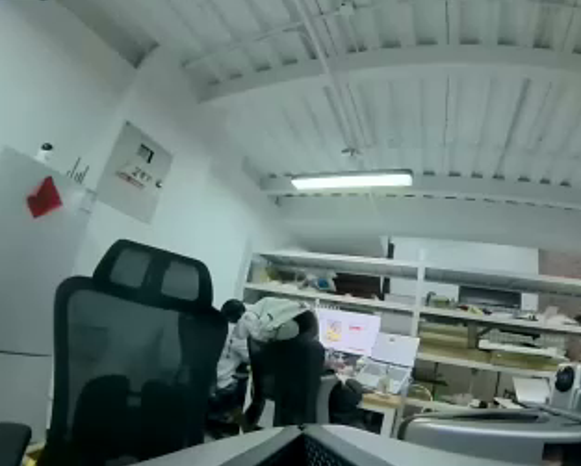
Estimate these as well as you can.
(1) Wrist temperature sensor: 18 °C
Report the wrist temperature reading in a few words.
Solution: 18 °C
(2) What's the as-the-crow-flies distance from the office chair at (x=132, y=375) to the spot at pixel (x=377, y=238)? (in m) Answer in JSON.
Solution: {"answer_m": 3.28}
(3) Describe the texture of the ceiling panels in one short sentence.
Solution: The ceiling panels are corrugated, with parallel ridges running across them.
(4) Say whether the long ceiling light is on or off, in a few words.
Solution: It is on.
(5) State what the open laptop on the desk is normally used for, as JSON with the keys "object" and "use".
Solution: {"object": "laptop", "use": "computing tasks such as typing, browsing and running software"}
